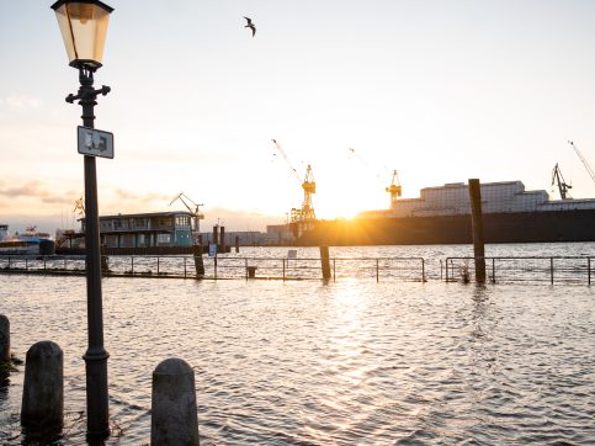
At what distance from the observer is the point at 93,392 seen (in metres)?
6.24

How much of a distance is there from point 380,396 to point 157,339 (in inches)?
266

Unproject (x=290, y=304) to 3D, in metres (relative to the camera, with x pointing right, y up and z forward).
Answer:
(-0.26, -3.01, 19.69)

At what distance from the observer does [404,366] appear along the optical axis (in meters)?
9.54

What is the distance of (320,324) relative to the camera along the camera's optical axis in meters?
14.8

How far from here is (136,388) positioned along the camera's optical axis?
8.48 meters

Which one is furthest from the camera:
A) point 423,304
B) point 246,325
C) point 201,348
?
point 423,304

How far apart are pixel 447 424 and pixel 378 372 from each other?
258 centimetres

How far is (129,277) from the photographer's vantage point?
1426 inches

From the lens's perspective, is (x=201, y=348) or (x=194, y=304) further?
(x=194, y=304)

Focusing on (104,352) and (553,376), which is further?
(553,376)

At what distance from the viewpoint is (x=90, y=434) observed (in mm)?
6275

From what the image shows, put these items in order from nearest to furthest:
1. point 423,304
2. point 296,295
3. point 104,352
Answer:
point 104,352 → point 423,304 → point 296,295

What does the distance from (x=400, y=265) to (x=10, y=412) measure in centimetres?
6610

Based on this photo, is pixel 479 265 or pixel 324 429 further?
pixel 479 265

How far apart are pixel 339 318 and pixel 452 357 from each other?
6.07 m

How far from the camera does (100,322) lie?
20.4 feet

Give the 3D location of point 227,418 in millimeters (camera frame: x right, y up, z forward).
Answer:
(-917, -2563, 7034)

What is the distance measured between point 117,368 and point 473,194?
22.6 meters

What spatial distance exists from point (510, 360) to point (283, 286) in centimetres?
1880

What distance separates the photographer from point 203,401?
7807 mm

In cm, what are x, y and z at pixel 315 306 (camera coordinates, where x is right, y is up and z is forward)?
(67, -298, 1920)

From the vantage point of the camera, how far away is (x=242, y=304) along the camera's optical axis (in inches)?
787
